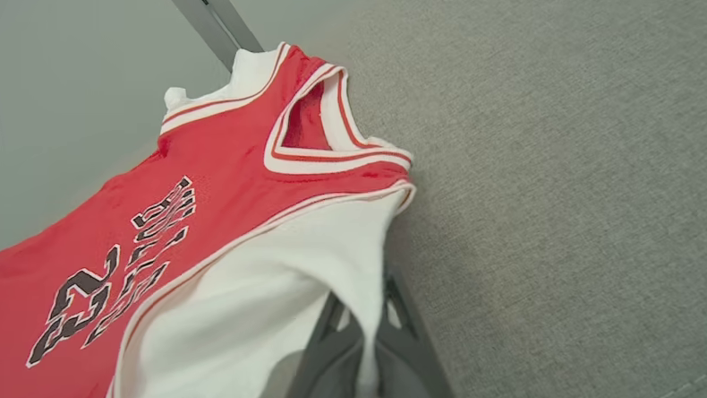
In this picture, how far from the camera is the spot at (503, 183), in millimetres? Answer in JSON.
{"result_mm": 230}
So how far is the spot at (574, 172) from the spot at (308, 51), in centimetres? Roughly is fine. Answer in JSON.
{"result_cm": 30}
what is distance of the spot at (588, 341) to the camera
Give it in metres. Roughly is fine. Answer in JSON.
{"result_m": 0.17}
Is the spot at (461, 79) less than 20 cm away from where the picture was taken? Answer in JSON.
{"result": false}
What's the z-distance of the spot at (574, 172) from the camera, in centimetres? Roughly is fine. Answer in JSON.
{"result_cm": 22}
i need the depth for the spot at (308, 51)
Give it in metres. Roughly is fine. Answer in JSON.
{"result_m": 0.44}
